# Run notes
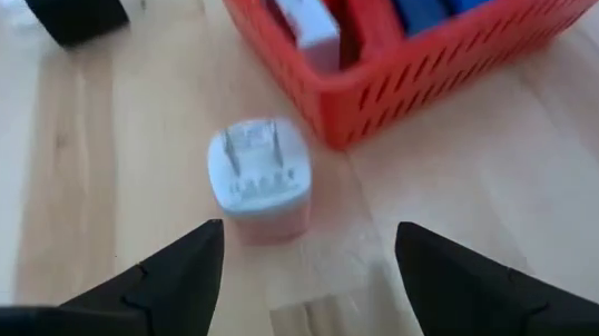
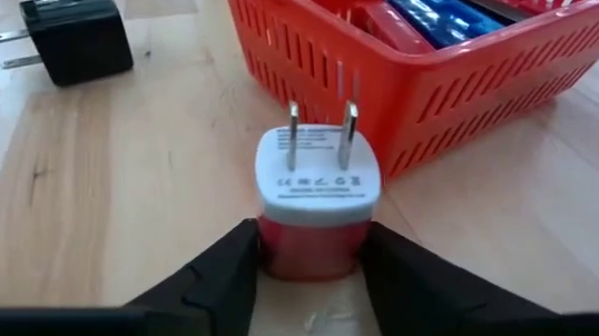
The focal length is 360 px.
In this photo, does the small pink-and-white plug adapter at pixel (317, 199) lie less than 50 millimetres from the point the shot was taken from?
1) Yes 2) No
2
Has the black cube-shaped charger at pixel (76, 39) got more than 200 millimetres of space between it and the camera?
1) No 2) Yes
1
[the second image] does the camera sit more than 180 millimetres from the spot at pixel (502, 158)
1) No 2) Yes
1
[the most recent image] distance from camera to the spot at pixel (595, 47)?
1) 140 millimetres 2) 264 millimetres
1
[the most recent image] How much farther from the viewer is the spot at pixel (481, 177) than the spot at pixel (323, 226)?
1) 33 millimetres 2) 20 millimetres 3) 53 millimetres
3
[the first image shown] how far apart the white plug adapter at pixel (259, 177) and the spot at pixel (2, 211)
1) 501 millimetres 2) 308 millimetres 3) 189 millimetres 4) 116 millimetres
4
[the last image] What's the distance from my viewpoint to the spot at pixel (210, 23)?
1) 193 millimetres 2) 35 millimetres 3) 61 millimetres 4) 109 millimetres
1
